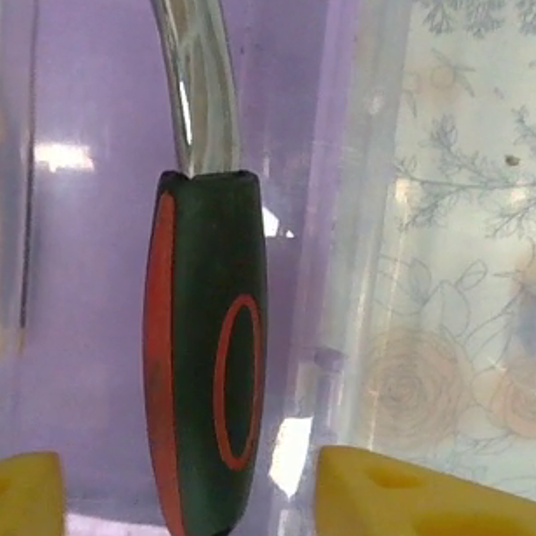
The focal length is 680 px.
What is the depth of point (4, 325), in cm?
19.7
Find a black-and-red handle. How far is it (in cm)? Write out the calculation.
Position in the image: (210, 348)
Endpoints: (144, 360), (264, 360)
Apparent size = 264 - 144 = 120 px
True size ≈ 2.0 cm
Depth = focal length * true size / apparent size = 680 * 2.0 / 120 = 11.3 cm
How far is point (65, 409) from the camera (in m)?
0.201
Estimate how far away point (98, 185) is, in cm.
19.2
